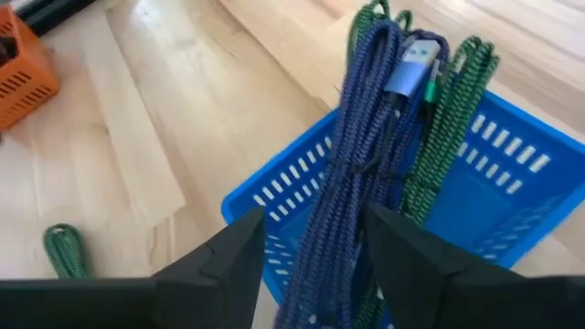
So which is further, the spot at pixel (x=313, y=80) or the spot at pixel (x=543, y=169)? The spot at pixel (x=313, y=80).
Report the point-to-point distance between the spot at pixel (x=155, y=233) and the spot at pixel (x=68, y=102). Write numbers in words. Nine inches.
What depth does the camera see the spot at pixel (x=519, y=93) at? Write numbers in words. Eight inches.
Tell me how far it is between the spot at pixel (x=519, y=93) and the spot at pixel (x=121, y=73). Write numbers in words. Sixteen inches.
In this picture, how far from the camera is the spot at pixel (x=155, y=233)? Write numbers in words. Nine inches.
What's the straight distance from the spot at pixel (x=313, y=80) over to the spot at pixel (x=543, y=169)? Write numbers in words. Seven inches.
